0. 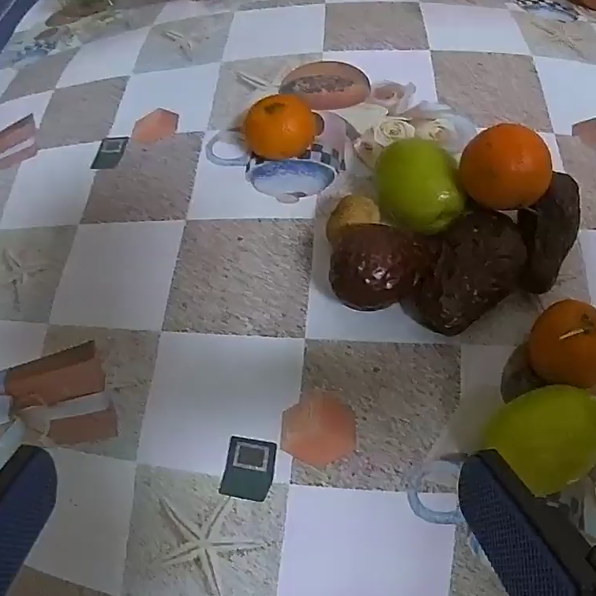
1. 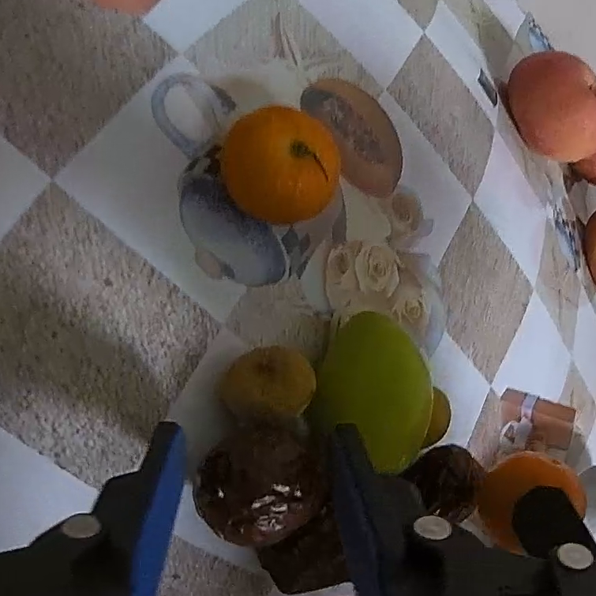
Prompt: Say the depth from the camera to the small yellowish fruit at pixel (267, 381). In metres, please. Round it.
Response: 0.14 m

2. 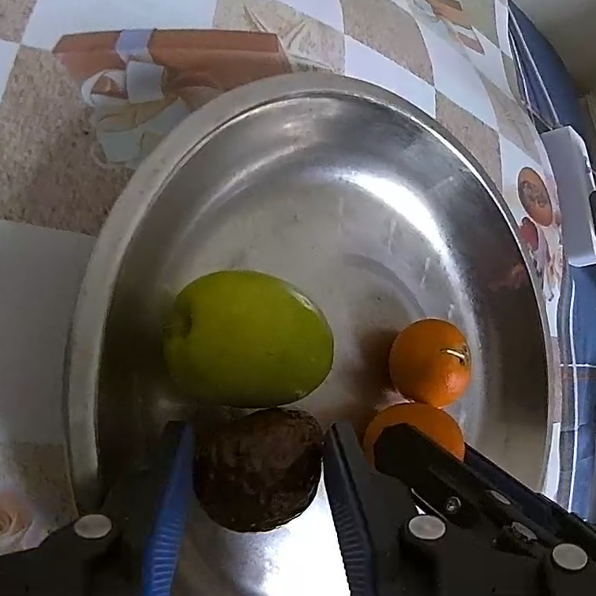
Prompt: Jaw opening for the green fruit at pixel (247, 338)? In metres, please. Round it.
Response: 0.05 m

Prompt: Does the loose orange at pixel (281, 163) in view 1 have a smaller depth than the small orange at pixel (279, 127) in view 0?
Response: Yep

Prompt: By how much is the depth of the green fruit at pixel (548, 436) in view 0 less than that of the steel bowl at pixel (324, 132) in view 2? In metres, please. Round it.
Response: 0.03 m

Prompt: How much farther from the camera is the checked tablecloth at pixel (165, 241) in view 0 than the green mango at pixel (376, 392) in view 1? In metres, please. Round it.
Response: 0.11 m

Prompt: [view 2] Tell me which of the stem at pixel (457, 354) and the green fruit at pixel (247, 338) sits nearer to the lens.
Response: The green fruit

